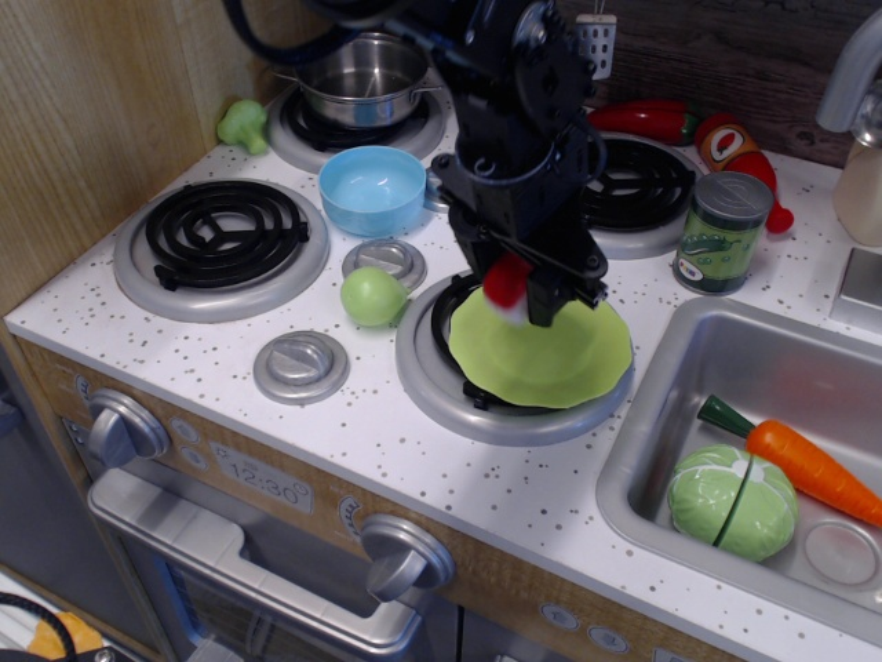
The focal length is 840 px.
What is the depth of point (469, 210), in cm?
39.8
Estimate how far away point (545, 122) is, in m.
0.303
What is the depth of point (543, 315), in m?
0.399
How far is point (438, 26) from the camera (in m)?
0.239
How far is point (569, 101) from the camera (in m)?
0.313
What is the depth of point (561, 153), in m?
0.344
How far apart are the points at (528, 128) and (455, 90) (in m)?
0.031
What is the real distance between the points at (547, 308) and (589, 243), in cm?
4.1
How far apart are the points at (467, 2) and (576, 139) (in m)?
0.115
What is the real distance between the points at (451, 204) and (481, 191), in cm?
4.3
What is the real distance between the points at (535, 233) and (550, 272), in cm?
1.9
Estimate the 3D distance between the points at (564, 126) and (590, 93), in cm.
1.9
